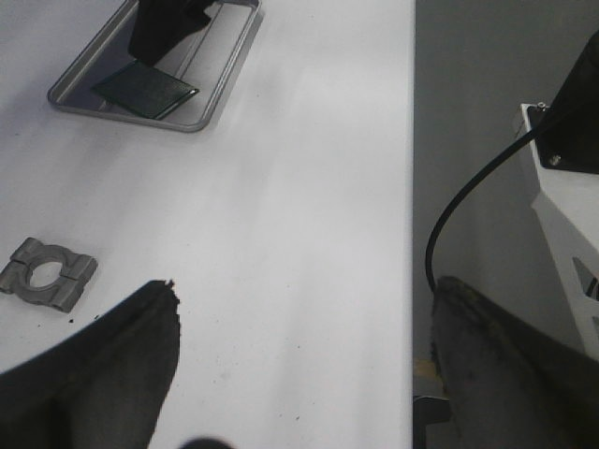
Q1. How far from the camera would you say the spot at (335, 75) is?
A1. 46.5 centimeters

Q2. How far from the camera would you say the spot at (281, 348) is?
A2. 28.8 centimeters

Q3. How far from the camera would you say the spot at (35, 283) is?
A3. 30.4 centimeters

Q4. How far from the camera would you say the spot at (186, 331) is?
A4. 29.2 centimeters

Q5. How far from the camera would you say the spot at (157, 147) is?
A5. 39.1 centimeters

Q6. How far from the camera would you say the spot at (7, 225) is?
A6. 33.3 centimeters

